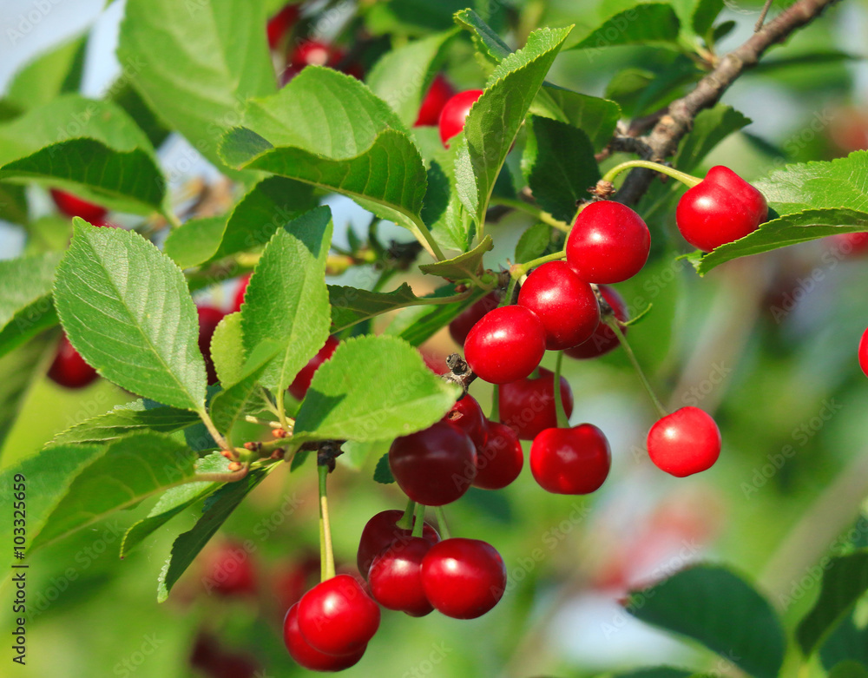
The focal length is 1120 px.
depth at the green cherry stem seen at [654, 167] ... 27 centimetres
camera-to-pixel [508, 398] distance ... 32 centimetres
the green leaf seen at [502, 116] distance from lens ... 26 centimetres
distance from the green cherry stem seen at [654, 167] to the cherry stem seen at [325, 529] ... 12 centimetres
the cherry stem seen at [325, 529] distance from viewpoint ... 26 centimetres
